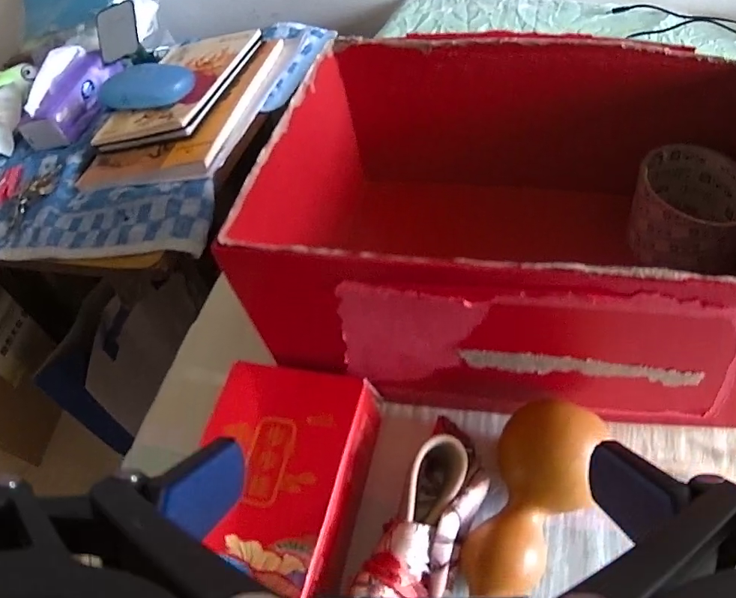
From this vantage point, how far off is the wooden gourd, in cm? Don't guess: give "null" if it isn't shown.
24.9
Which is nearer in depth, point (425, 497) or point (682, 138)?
point (425, 497)
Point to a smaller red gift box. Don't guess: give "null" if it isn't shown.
(293, 486)
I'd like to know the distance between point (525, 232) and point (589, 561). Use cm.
22.0
